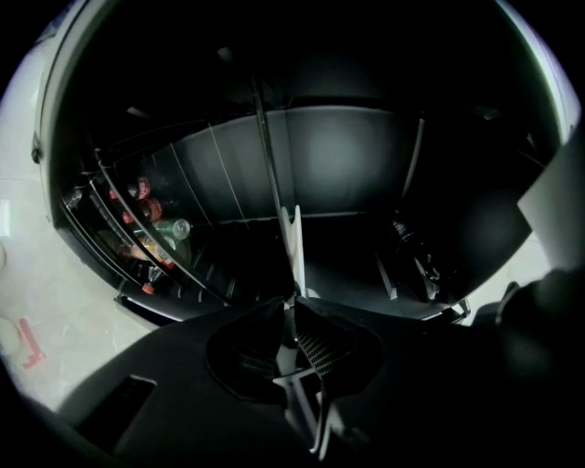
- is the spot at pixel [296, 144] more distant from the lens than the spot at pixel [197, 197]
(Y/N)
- N.
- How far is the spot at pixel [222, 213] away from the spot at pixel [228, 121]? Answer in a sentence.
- distance from the spot at pixel [222, 213] to the spot at pixel [228, 121] is roughly 25.6 cm
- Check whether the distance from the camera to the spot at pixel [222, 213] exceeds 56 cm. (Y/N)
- N.
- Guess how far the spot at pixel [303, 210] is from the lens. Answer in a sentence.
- The scene depth at the spot at pixel [303, 210] is 38.5 cm.
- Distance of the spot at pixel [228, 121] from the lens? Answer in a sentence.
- Relative to the camera, the spot at pixel [228, 121] sits at a depth of 22.7 cm.
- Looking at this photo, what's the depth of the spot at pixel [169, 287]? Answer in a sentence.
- The picture puts the spot at pixel [169, 287] at a depth of 26.7 cm.
